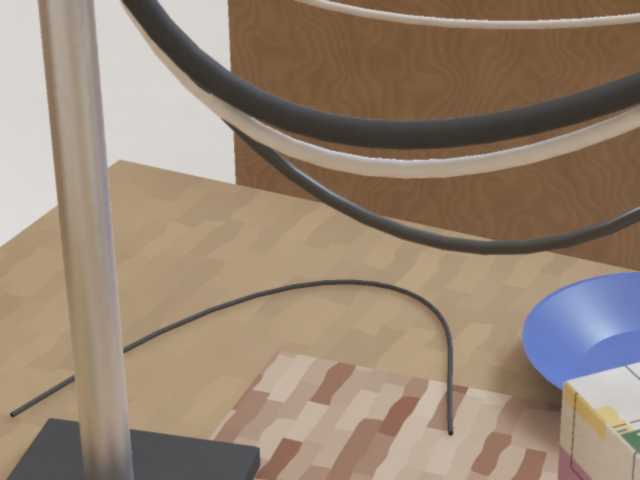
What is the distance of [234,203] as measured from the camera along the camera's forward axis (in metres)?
1.171

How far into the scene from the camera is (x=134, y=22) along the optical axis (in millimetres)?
728

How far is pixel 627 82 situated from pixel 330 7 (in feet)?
0.401

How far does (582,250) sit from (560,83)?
0.134m

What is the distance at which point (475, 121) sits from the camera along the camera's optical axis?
2.328ft

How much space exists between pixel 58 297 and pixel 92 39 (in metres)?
0.353

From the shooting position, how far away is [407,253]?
1.106 m

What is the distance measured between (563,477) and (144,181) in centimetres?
57.9

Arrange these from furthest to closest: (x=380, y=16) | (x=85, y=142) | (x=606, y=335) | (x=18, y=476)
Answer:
(x=606, y=335) > (x=18, y=476) > (x=85, y=142) > (x=380, y=16)

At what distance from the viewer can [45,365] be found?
0.997 m

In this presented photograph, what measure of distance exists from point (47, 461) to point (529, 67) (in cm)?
52.8

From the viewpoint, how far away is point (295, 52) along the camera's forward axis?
53.02 inches

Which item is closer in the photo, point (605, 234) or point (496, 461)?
point (605, 234)

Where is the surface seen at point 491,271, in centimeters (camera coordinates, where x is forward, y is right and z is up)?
(108.4, 10.6, -2.0)

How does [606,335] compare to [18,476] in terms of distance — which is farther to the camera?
[606,335]

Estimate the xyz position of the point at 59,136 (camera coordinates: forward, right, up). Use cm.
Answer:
(75.4, -11.3, 4.5)

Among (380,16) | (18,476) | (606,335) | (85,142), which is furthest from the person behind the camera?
(606,335)

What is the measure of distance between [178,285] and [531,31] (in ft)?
1.125

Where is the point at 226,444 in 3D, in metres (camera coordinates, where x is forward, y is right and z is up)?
(0.898, -0.048, -0.105)

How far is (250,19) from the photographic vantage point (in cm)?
135.2

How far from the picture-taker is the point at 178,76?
0.734 meters

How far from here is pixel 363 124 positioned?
2.374 ft
